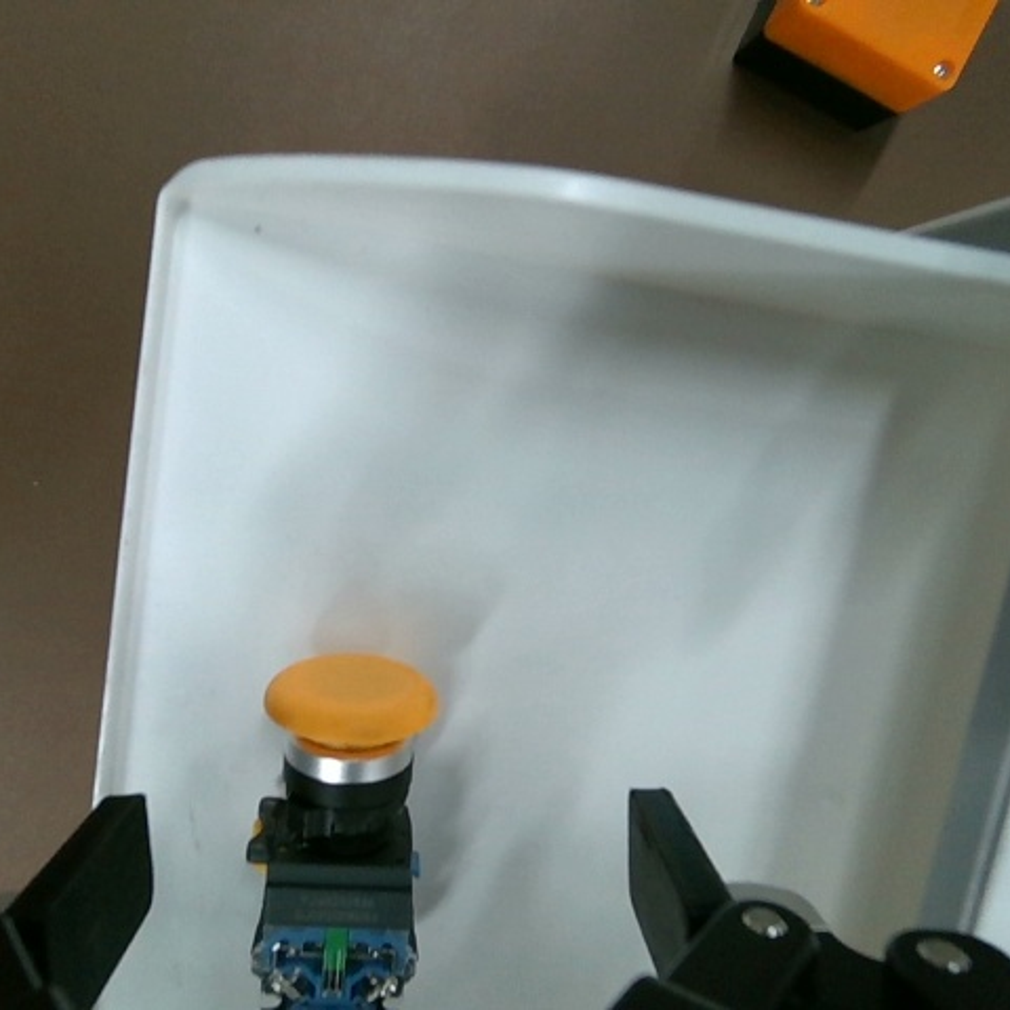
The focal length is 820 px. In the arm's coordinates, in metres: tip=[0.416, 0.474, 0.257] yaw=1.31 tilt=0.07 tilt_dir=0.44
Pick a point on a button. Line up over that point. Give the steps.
Button: at (339, 821)
Spot straight below the gripper: (389, 781)
Offset right in the picture ≈ -0.011 m
Offset up in the picture ≈ -0.009 m
Picture right, in the arm's axes = (cos(yaw), sin(yaw)) = (cos(1.31), sin(1.31)) = (0.258, 0.966)
Picture up, in the arm's axes = (-sin(yaw), cos(yaw)) = (-0.966, 0.258)
Move = offset right × picture right + offset up × picture up = -0.011 × (0.258, 0.966) + (-0.009) × (-0.966, 0.258) = (0.006, -0.013) m
New position = tip + move = (0.416, 0.474) + (0.006, -0.013) = (0.422, 0.461) m
Distance to move = √(0.006² + (-0.013)²) = 0.014 m
Lined up before moving (within 0.02 m)? 0.014 < 0.02, so yes
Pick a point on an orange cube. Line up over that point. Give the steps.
Orange cube: at (870, 43)
Spot straight below the gripper: (389, 781)
Offset right in the picture ≈ 0.201 m
Offset up in the picture ≈ 0.216 m
Picture right, in the arm's axes = (cos(yaw), sin(yaw)) = (cos(1.31), sin(1.31)) = (0.258, 0.966)
Picture up, in the arm's axes = (-sin(yaw), cos(yaw)) = (-0.966, 0.258)
Move = offset right × picture right + offset up × picture up = 0.201 × (0.258, 0.966) + 0.216 × (-0.966, 0.258) = (-0.157, 0.250) m
New position = tip + move = (0.416, 0.474) + (-0.157, 0.250) = (0.259, 0.724) m
Distance to move = √((-0.157)² + 0.250²) = 0.295 m
Lined up before moving (within 0.02 m)? 0.295 ≥ 0.02, so no
